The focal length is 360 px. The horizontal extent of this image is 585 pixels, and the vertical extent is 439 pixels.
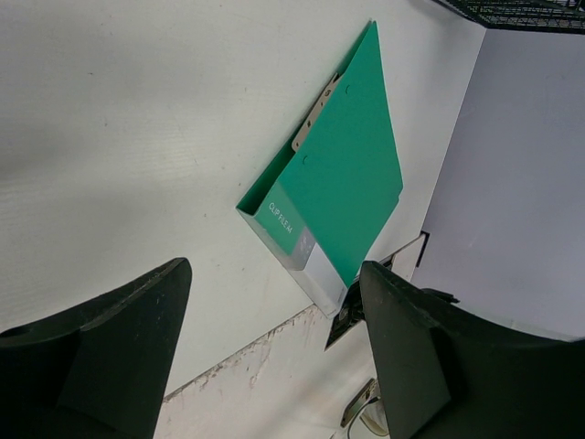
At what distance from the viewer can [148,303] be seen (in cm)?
10.5

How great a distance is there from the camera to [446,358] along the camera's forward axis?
70 millimetres

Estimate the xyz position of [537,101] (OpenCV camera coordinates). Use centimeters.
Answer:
(47.1, -23.4, 67.0)

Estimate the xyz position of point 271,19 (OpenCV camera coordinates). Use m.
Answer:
(-0.012, -0.149, 0.257)

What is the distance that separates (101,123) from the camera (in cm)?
19.2

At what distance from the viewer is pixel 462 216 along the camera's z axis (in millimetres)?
795

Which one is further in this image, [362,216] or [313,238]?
[362,216]

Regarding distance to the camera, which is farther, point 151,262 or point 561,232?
point 561,232

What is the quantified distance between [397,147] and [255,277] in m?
0.301

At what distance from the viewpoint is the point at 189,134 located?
0.239 meters

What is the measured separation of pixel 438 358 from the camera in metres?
0.074

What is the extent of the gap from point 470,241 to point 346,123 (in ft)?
1.853

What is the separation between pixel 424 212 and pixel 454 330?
2.440 ft

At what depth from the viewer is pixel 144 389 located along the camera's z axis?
0.103 metres

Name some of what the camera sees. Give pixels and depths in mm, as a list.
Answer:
- file (340,174): 402 mm

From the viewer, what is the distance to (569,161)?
660mm

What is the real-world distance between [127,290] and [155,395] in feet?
0.116
